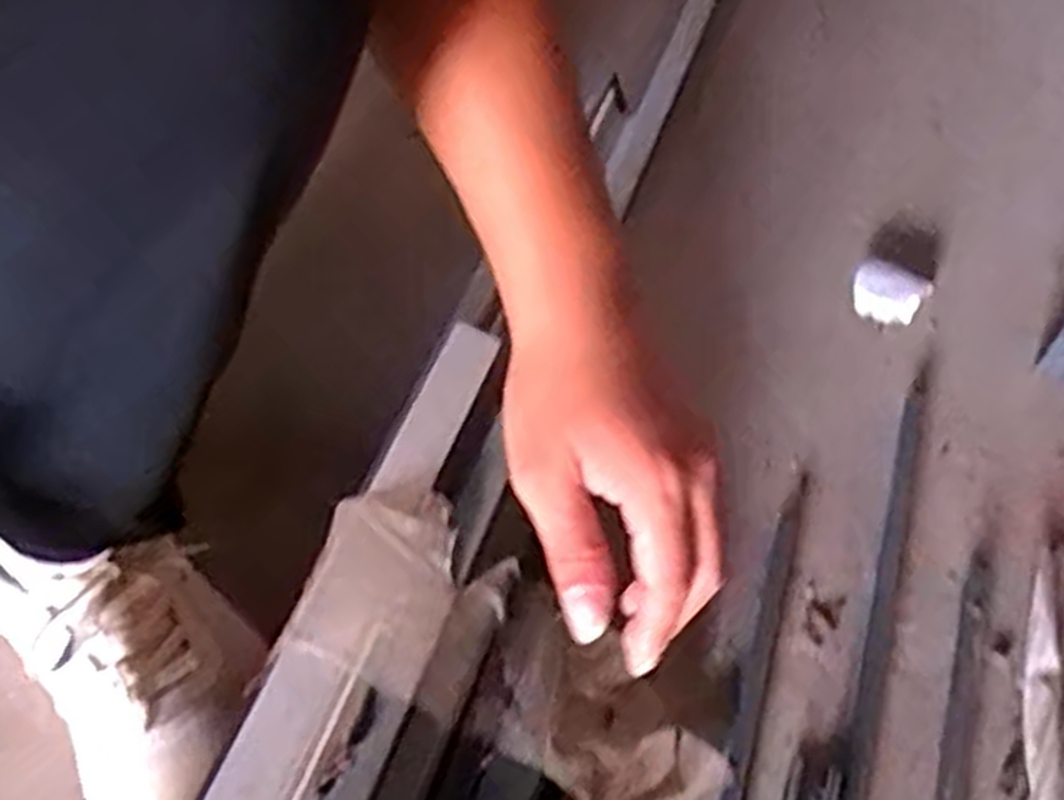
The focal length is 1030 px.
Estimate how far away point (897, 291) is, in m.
0.717
